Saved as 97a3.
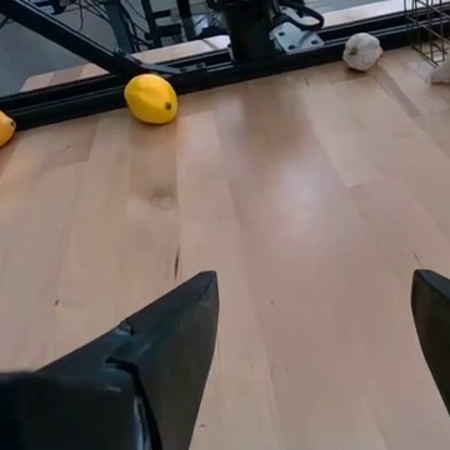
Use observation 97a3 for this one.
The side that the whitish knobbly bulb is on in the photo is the right.
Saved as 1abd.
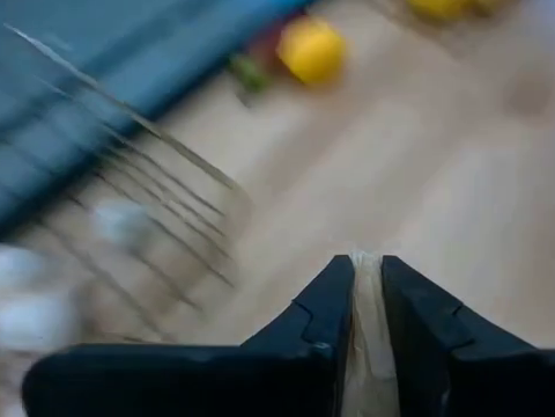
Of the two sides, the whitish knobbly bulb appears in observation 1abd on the left.
